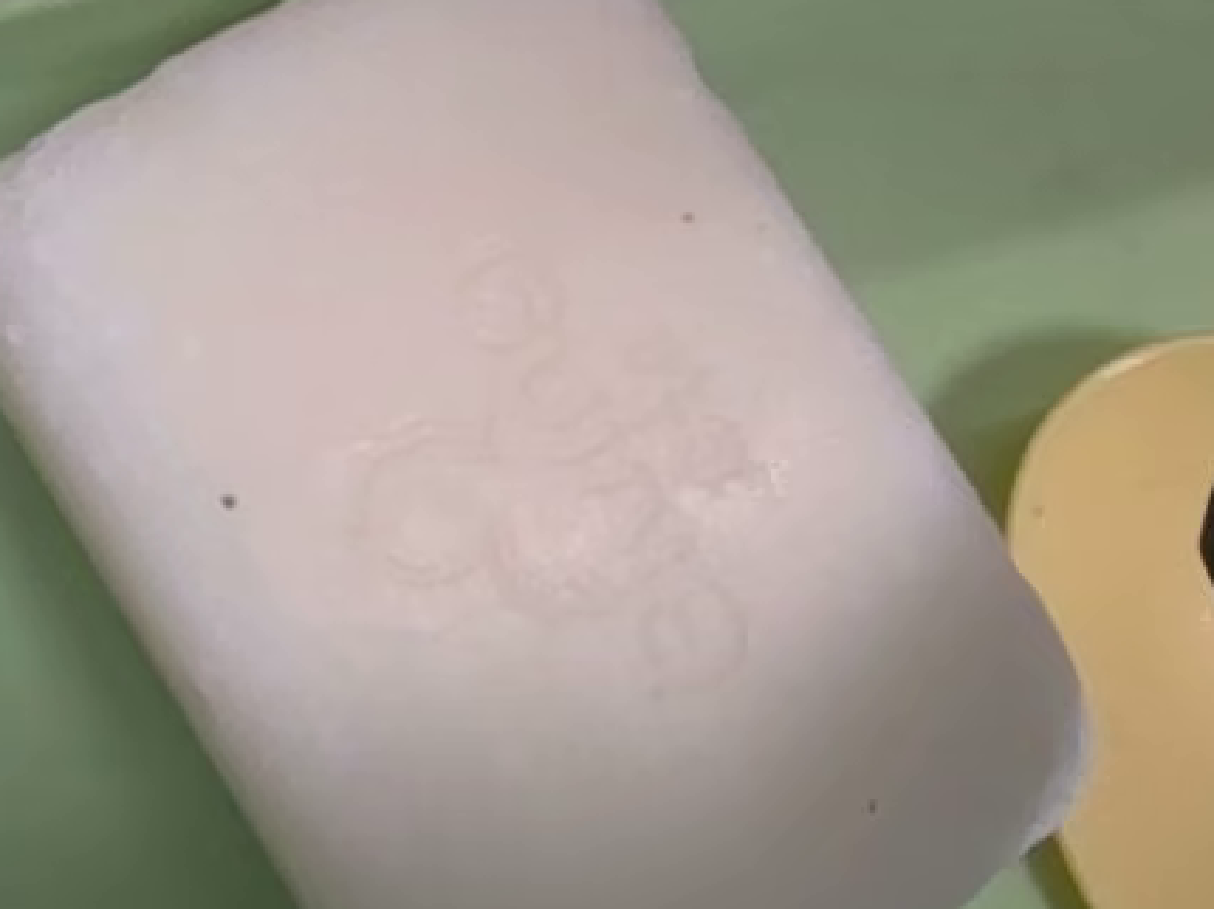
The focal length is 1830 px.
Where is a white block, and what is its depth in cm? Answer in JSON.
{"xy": [532, 518], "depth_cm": 13.3}
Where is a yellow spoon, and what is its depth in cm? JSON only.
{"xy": [1195, 856], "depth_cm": 15.7}
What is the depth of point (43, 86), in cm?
16.0
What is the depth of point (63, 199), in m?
0.13
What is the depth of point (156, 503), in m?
0.13
